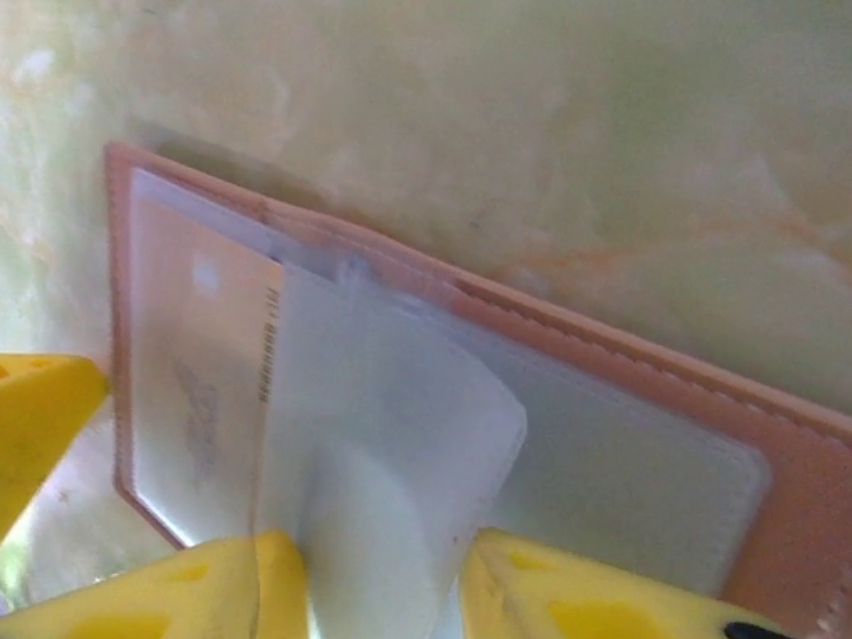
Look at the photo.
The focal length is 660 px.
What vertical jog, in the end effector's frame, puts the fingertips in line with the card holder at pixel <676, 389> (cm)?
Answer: up 2.7
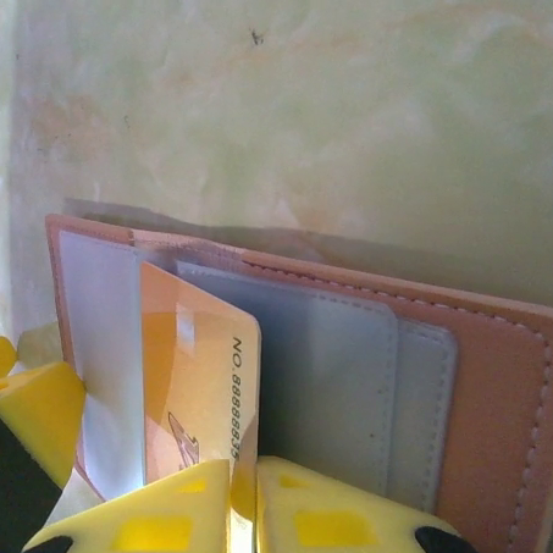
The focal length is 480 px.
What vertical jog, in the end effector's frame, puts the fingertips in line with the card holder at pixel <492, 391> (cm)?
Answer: up 3.1
